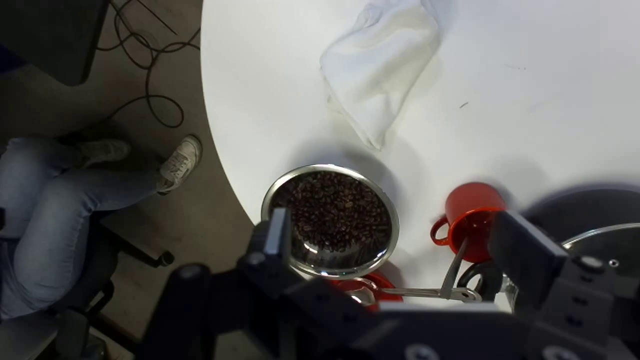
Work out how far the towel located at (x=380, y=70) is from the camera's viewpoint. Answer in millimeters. 461 mm
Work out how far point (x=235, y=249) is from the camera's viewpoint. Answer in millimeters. 1793 mm
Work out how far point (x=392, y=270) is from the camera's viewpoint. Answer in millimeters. 661 mm
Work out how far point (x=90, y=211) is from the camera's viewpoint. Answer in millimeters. 1103 mm
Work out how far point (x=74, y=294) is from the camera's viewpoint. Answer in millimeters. 1233 mm
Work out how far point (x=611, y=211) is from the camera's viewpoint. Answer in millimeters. 476 mm
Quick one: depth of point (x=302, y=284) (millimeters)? 96 mm
